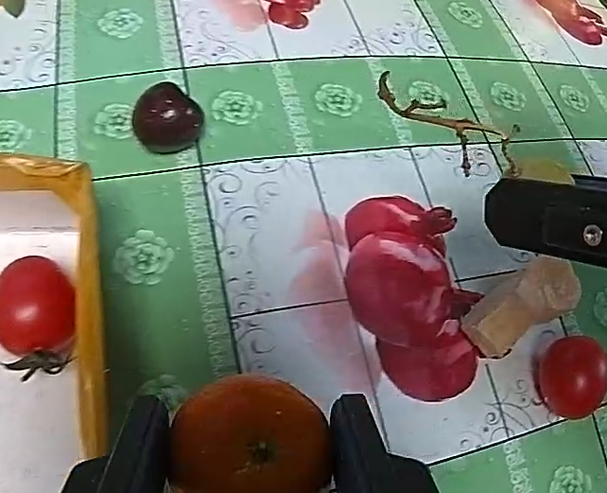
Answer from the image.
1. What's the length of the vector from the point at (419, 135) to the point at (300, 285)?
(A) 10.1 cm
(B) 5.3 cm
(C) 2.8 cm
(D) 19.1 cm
(A) 10.1 cm
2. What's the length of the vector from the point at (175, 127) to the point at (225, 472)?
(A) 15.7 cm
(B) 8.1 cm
(A) 15.7 cm
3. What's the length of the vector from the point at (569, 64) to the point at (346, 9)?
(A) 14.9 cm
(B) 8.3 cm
(A) 14.9 cm
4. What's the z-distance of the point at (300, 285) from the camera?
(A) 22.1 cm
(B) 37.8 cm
(A) 22.1 cm
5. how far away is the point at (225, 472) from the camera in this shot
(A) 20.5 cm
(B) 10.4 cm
(B) 10.4 cm
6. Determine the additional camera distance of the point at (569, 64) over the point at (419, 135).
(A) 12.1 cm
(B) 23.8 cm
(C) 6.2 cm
(C) 6.2 cm
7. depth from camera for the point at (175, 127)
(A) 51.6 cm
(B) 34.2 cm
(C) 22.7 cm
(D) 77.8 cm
(C) 22.7 cm
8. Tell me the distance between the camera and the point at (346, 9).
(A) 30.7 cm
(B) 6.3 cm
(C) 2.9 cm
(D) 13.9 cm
(A) 30.7 cm
